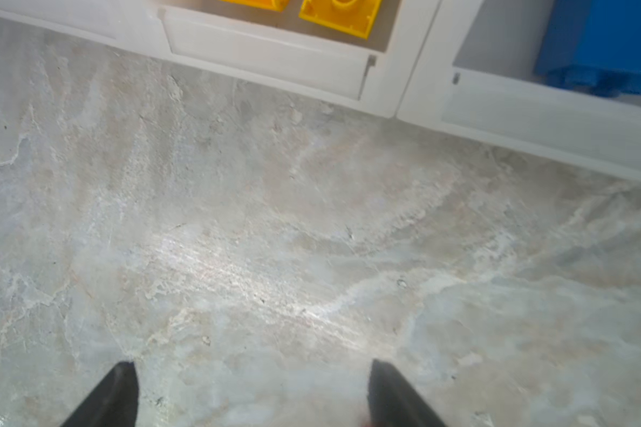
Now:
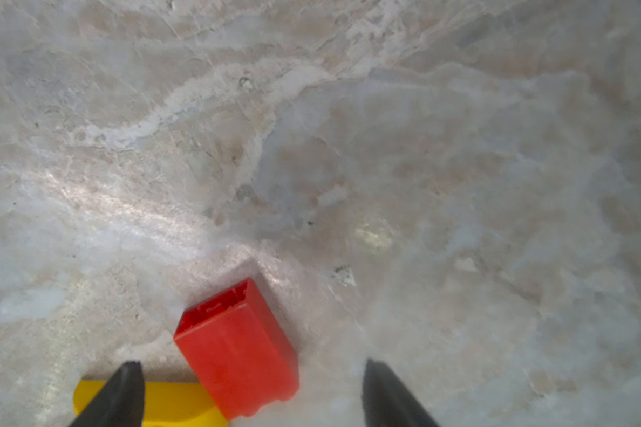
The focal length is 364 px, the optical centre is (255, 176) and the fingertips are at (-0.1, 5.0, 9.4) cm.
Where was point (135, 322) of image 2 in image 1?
out of view
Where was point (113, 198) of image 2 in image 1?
[310, 349]
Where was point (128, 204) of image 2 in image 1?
[320, 354]
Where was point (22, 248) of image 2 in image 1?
[247, 376]
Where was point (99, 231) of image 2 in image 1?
[299, 370]
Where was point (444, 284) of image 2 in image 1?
out of view
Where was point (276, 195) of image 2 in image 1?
[426, 356]
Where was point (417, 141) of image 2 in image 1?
[534, 326]
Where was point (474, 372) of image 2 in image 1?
out of view
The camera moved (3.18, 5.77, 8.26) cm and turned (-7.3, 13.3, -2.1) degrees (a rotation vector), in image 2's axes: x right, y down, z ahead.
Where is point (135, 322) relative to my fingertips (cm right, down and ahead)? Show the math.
Same point in image 1: out of view, so can't triangulate
Depth by eye ≈ 14.6 cm
Right of the camera ≈ -4.8 cm
Down from the camera ≈ 5.5 cm
Offset = (right, down, depth) − fingertips = (-4.8, 5.5, 14.6) − (-0.1, 5.0, 9.4) = (-4.7, 0.5, 5.2) cm
Is that point where the fingertips would close? no
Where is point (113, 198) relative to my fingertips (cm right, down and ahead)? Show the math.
Same point in image 1: (310, 349)
Lens distortion: small
Without the rotation = (310, 349) rotated by (7.3, -13.3, 2.1) degrees = (219, 294)
Shift in x = 219 − 113 = 106 px
Pixels from centre = 219 − 255 = -36 px
Depth = (focal length × move right − pixels from centre × move ahead) ÷ shift = (364 × 3.18 − (-36) × 8.26) ÷ 106 = (1157.52 − (-297.36)) ÷ 106 = 1454.88 ÷ 106 = 13.7 cm
Right of the camera = (x − centre x) × depth ÷ focal length = (113 − 255) × 13.7 ÷ 364 = -5.3 cm
Down from the camera = (y − centre y) × depth ÷ focal length = (198 − 176) × 13.7 ÷ 364 = 0.8 cm
Offset = (right, down, depth) − fingertips = (-5.3, 0.8, 13.7) − (-0.1, 5.0, 9.4) = (-5.2, -4.2, 4.3) cm
Is that point where the fingertips would close? no
